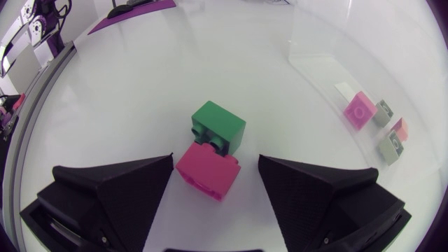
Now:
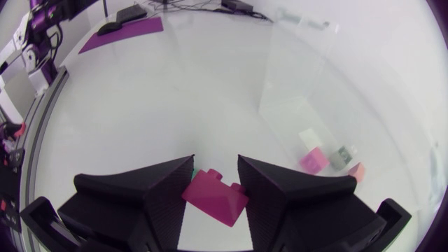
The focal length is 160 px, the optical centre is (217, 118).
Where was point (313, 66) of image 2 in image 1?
[338, 19]
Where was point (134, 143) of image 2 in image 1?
[140, 91]
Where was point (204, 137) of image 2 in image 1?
[228, 80]
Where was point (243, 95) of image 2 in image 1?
[268, 47]
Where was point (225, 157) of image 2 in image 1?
[257, 100]
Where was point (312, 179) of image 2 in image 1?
on the gripper
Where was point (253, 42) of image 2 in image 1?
[270, 13]
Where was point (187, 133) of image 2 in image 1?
[207, 77]
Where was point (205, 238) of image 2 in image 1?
[235, 213]
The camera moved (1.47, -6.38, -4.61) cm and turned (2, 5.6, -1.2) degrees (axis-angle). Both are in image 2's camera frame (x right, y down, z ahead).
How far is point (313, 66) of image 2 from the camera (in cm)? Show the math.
Same point in image 1: (338, 19)
Lens distortion: too large to triangulate
Depth by eye ≈ 24.8 cm
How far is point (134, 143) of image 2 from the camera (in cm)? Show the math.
Same point in image 1: (140, 91)
Lens distortion: too large to triangulate
Depth by eye ≈ 20.7 cm
